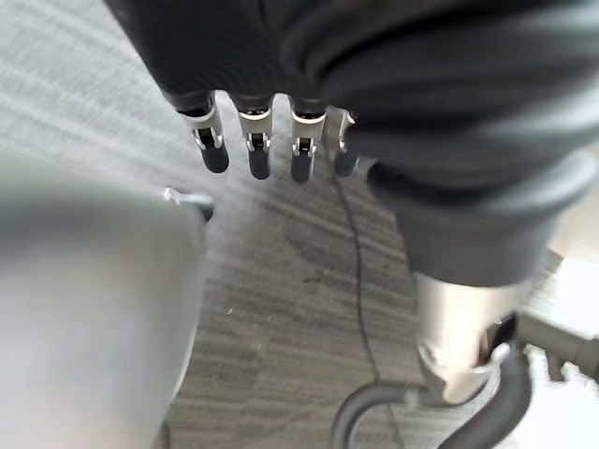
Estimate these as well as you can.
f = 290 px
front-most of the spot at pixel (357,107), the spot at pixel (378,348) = spot at pixel (357,107)
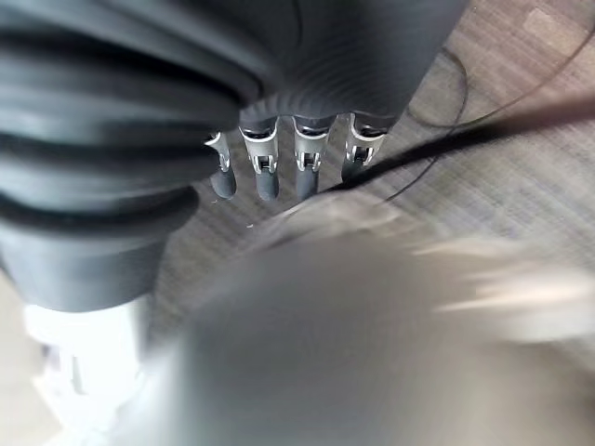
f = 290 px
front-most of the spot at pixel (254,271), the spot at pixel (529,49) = spot at pixel (254,271)
